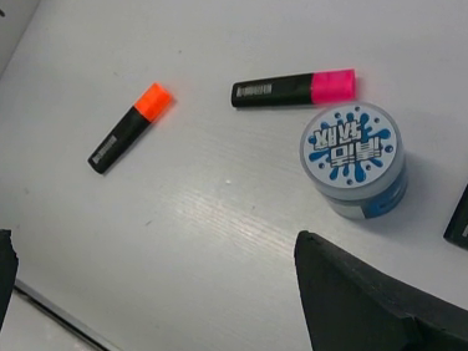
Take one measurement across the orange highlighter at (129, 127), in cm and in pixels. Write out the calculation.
Real size ≈ 10.5 cm
Opposite edges: (92, 167), (166, 89)
Size in the image = √((166 − 92)² + (167 − 89)²) = 108 px
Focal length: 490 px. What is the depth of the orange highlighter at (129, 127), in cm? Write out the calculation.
Depth = focal length × real size ÷ size in the image = 490 × 10.5 ÷ 108 = 47.6 cm
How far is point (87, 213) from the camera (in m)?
0.48
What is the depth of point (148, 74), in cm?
50.7
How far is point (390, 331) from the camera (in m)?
0.08
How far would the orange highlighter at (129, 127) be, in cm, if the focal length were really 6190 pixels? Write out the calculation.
Depth = focal length × real size ÷ size in the image = 6190 × 10.5 ÷ 108 = 601.8 cm
